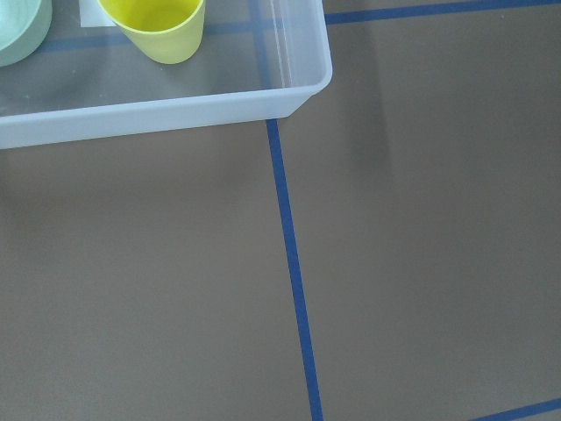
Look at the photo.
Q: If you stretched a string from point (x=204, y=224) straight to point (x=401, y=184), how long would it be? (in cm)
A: About 18.3 cm apart.
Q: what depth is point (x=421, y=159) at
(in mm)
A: 381 mm from the camera.
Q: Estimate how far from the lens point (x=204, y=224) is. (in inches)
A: Approximately 13.9 in.
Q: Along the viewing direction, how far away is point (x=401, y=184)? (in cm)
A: Estimated at 37.8 cm.
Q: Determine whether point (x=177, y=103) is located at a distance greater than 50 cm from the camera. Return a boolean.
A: False
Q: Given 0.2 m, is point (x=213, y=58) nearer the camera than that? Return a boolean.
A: False
